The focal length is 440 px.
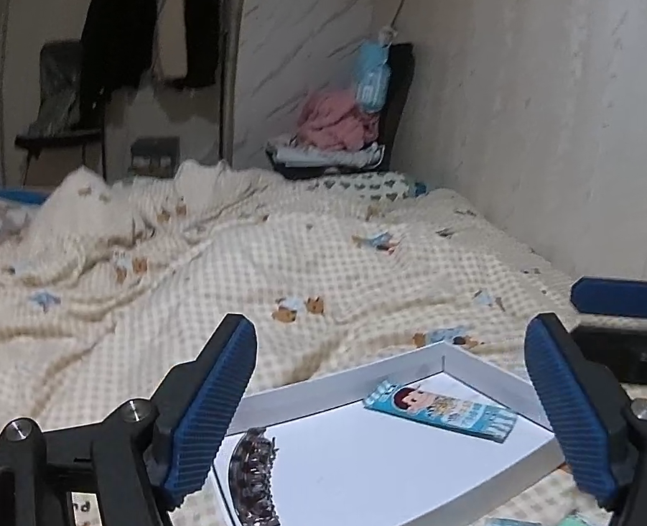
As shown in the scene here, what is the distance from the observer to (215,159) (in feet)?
8.446

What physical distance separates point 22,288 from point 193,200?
0.514 meters

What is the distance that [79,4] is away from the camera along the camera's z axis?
6.399ft

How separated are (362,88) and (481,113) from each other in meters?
0.566

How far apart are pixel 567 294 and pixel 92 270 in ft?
2.929

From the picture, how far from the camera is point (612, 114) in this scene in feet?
2.470

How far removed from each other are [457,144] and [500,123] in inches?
9.20

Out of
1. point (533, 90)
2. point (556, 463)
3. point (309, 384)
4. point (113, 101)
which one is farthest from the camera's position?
point (113, 101)

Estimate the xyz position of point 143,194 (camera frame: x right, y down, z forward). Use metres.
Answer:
(-0.455, -0.158, 1.038)

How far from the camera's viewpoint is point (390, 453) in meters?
0.340

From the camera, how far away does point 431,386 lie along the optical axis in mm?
428

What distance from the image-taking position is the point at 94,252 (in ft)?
2.443

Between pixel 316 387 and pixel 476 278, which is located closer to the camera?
pixel 316 387

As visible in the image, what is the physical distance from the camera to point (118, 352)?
486mm

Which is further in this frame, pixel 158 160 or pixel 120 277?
pixel 158 160

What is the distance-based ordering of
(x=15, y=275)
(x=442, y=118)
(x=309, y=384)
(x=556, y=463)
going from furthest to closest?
1. (x=442, y=118)
2. (x=15, y=275)
3. (x=309, y=384)
4. (x=556, y=463)

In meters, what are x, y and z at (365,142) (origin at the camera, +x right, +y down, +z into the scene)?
(0.161, -0.469, 1.676)

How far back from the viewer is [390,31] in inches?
65.32

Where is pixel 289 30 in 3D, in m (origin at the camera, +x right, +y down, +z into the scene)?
(-0.197, -1.110, 1.927)

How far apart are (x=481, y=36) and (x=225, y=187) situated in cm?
88.9

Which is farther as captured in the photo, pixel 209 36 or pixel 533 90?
pixel 209 36

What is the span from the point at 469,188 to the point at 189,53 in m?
1.533

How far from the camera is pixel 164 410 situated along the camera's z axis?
0.085 meters
